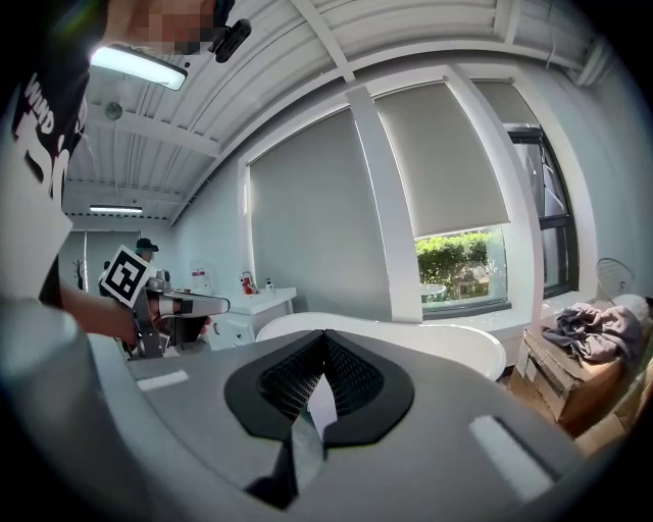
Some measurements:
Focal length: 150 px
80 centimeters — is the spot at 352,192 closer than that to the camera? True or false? False.
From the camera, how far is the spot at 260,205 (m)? 1.75 meters.
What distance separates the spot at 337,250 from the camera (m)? 1.33 meters.
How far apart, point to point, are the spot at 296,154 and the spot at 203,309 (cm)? 178 centimeters.
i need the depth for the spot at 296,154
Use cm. 149 centimeters.
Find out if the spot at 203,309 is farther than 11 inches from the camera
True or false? False.
